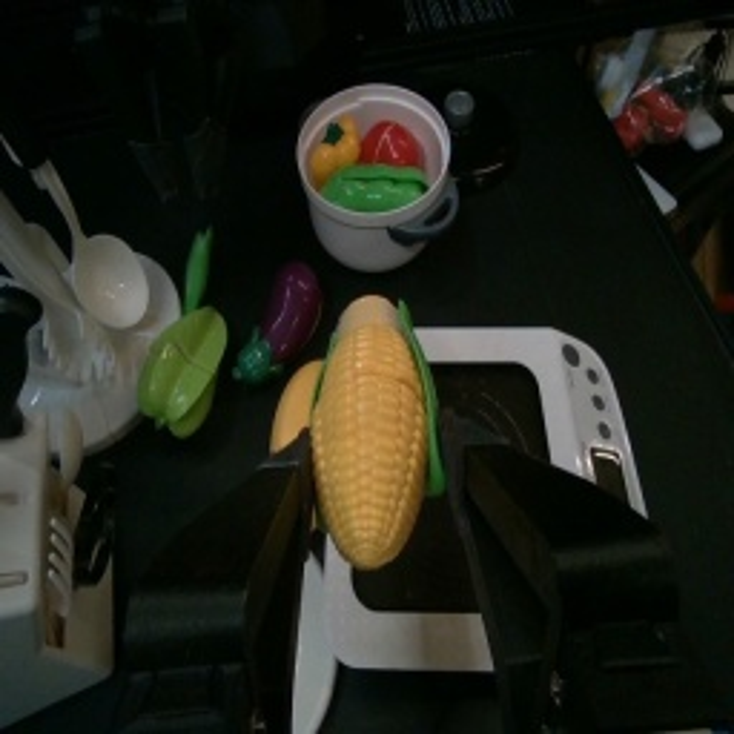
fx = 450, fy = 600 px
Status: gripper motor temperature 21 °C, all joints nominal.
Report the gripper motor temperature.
The gripper motor temperature is 21 °C.
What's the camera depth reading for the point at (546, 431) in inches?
roughly 10.1 inches
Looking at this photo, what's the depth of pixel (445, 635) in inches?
roughly 8.4 inches
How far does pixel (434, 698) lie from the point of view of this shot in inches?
roughly 9.3 inches
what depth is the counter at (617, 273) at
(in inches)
roughly 13.4 inches
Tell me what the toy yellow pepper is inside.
The white pot
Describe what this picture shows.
A black gripper holds a toy corn cob above a dark surface with a white-framed toy stove, a pot of toy vegetables, other toy produce and white kitchen utensils.
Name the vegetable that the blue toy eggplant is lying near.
The eggplant is purple, not blue; it's near the toy corn.
